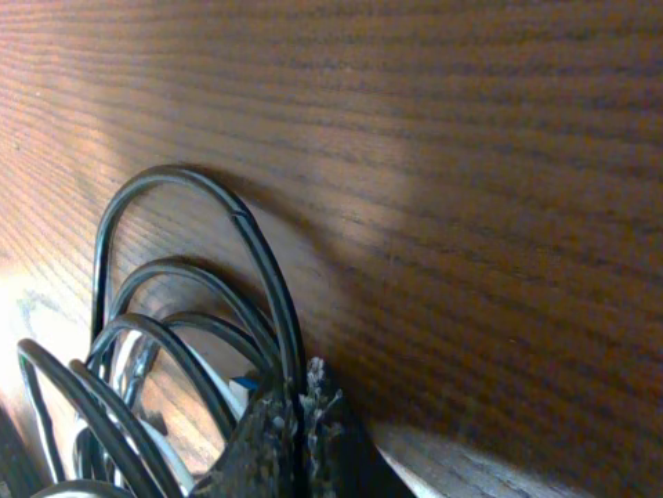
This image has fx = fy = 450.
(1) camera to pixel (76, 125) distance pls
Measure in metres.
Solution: Pixel (76, 125) sits about 0.16 m away.
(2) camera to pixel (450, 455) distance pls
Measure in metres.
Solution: Pixel (450, 455) sits about 0.08 m away.
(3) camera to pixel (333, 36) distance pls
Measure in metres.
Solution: Pixel (333, 36) sits about 0.08 m away.
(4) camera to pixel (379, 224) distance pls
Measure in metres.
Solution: Pixel (379, 224) sits about 0.08 m away.
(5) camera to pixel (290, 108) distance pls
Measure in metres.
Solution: Pixel (290, 108) sits about 0.09 m away.
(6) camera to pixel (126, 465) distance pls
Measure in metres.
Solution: Pixel (126, 465) sits about 0.12 m away.
